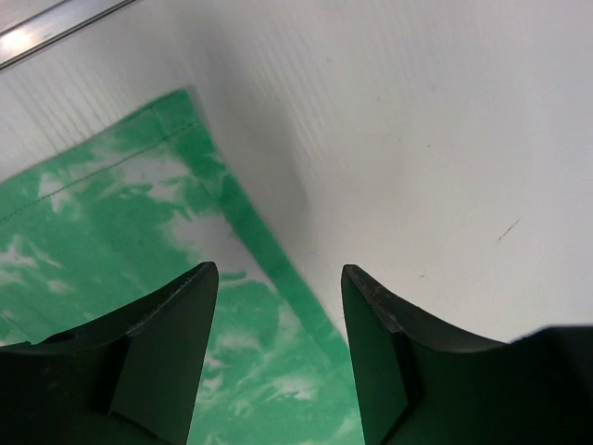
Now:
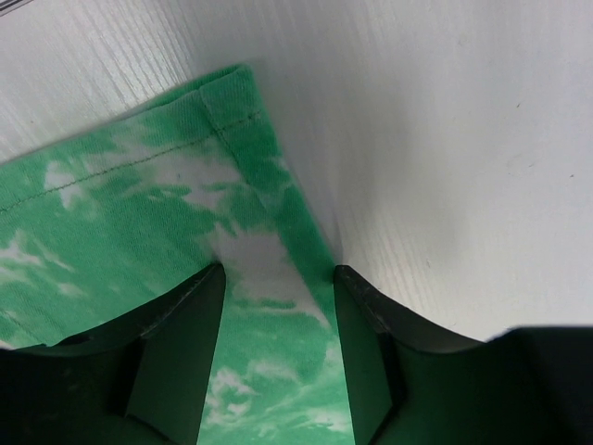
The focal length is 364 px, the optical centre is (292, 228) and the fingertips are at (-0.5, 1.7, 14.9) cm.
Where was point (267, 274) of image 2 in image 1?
[219, 250]
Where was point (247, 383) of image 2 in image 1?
[217, 357]
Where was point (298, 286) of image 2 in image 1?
[246, 257]
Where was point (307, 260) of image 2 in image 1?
[249, 233]
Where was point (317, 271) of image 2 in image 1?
[259, 242]
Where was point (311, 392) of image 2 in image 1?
[274, 360]
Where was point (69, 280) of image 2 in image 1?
[58, 277]
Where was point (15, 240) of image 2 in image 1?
[13, 244]
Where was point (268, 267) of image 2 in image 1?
[219, 244]
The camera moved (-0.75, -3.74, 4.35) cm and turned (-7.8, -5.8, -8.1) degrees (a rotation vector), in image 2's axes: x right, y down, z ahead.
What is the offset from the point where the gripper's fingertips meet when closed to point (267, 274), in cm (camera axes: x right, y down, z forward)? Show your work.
In image 1: (219, 250)
Lens distortion: small
Without the rotation = (219, 250) rotated by (7.8, 5.8, 8.1) degrees = (258, 193)
Disparity in y = 193 − 274 = -81 px
Pixels from centre = 193 − 228 = -35 px
Depth = (focal length × move down − pixels from centre × move ahead) / disparity = (364 × (-3.74) − (-35) × 4.35) / (-81) = (-1361.36 − (-152.25)) / (-81) = -1209.11 / (-81) = 14.9 cm
Right of the camera = (x − centre x) × depth / focal length = (267 − 292) × 14.9 / 364 = -1.0 cm
Down from the camera = (y − centre y) × depth / focal length = (274 − 228) × 14.9 / 364 = 1.9 cm
Offset = (right, down, depth) − fingertips = (-1.0, 1.9, 14.9) − (-0.5, 1.7, 14.9) = (-0.5, 0.2, 0.0) cm
Between the fingers? yes
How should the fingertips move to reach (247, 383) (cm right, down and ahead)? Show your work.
In image 1: (217, 357)
Lens distortion: small
Without the rotation = (217, 357) rotated by (7.8, 5.8, 8.1) degrees = (244, 293)
Disparity in y = 293 − 383 = -90 px
Pixels from centre = 293 − 228 = 65 px
Depth = (focal length × move down − pixels from centre × move ahead) / disparity = (364 × (-3.74) − 65 × 4.35) / (-90) = (-1361.36 − 282.75) / (-90) = -1644.11 / (-90) = 18.3 cm
Right of the camera = (x − centre x) × depth / focal length = (247 − 292) × 18.3 / 364 = -2.3 cm
Down from the camera = (y − centre y) × depth / focal length = (383 − 228) × 18.3 / 364 = 7.8 cm
Offset = (right, down, depth) − fingertips = (-2.3, 7.8, 18.3) − (-0.5, 1.7, 14.9) = (-1.8, 6.1, 3.4) cm
Between the fingers? no
